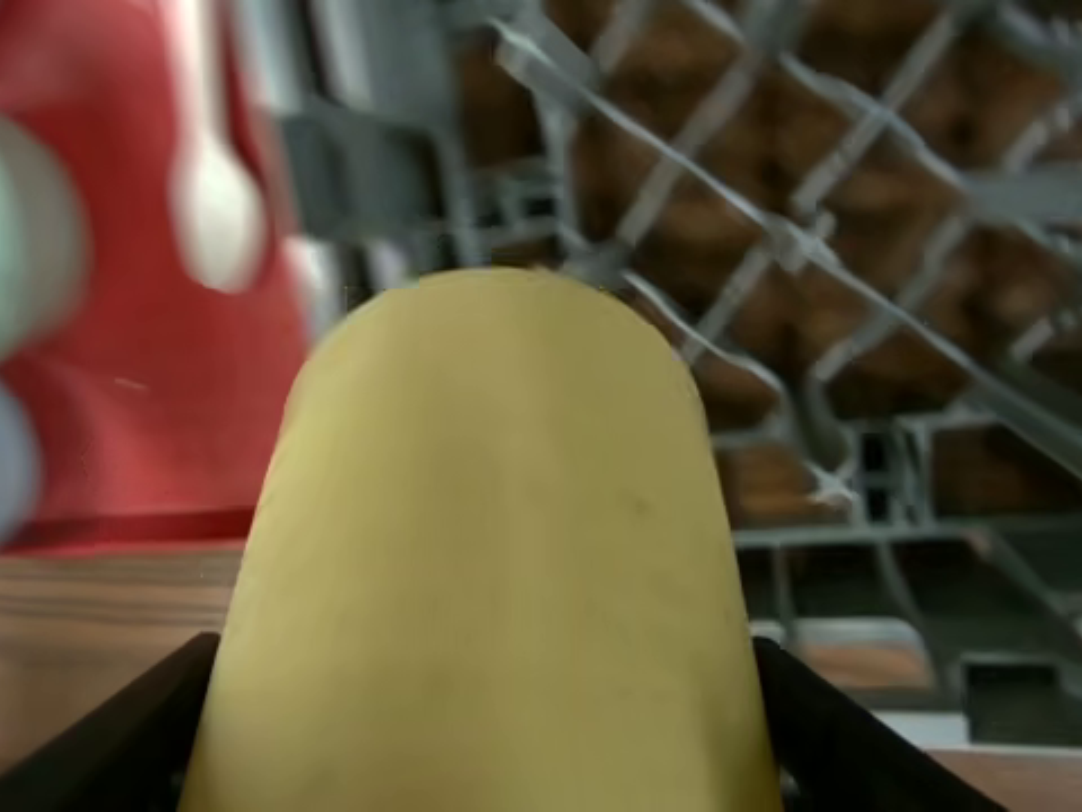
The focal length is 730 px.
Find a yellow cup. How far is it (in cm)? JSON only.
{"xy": [497, 567], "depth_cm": 7.0}
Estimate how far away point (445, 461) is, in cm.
7.8
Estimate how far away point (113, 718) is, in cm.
6.8
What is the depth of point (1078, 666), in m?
0.170
